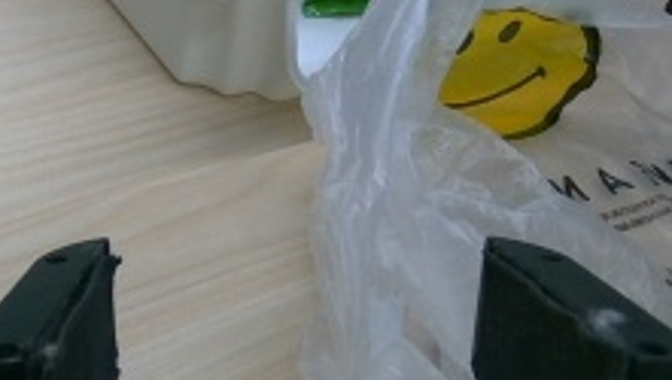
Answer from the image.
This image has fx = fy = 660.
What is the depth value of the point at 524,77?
Its depth is about 32.5 centimeters.
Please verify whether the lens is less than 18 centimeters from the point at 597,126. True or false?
False.
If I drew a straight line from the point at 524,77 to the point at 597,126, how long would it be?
Somewhere around 4.4 centimeters.
